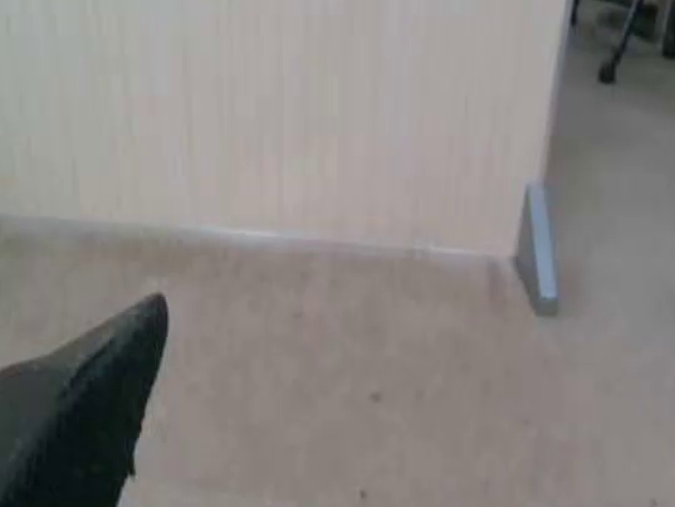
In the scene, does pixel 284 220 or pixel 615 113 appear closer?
pixel 284 220

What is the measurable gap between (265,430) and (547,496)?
1.104 feet

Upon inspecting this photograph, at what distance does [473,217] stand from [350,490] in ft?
1.684

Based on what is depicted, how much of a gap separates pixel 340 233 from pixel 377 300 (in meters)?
0.164

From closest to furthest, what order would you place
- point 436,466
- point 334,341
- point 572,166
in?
point 436,466
point 334,341
point 572,166

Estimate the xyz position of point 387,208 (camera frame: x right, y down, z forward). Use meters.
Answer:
(0.088, -0.058, 1.070)

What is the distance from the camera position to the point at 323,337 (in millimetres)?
885

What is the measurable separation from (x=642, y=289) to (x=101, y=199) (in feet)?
3.121

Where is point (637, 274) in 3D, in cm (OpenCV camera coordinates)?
(54.5, 2.9, 107.2)

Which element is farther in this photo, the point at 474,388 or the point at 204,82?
the point at 204,82

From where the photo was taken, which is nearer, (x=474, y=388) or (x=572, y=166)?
(x=474, y=388)

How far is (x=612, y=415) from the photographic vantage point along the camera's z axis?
0.781 meters

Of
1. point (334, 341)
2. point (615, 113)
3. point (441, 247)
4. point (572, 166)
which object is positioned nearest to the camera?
point (334, 341)

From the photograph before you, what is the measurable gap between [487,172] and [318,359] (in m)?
0.393

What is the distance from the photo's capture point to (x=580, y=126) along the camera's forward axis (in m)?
1.668

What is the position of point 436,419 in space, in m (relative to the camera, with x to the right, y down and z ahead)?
(0.126, 0.159, 0.765)

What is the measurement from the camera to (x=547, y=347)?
2.910 feet

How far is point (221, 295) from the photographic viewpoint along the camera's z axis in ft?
3.139

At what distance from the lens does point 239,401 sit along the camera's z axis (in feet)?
2.547

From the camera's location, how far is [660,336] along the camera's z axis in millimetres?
924

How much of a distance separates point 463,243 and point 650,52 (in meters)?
1.830

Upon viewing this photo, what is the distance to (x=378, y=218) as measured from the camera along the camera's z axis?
107.8cm

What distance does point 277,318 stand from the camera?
2.993 feet
